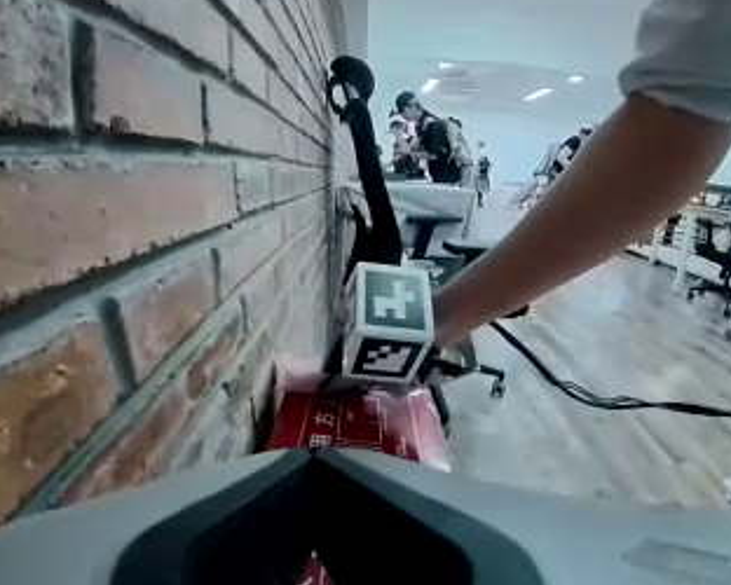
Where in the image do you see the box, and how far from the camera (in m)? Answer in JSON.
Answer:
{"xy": [354, 417], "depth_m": 0.401}

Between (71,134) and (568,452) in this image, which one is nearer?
(71,134)

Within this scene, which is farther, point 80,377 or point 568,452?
point 568,452

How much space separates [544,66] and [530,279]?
4.631m

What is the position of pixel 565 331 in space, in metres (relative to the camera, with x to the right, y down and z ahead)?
(1.213, 0.236, 2.064)

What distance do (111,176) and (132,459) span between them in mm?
138

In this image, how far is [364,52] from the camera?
163.4 centimetres

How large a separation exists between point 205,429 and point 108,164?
0.194m

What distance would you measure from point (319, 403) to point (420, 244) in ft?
4.049

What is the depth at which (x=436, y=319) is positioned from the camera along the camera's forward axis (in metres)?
0.327

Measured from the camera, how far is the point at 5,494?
69 mm

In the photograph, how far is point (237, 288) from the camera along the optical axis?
303mm

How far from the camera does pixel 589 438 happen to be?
3.830 feet

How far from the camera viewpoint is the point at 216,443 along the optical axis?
0.839 ft

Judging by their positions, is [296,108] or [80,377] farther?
[296,108]

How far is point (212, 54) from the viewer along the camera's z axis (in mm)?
214

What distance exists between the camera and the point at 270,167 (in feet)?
1.328

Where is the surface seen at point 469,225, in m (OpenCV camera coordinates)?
(0.466, -0.293, 1.562)
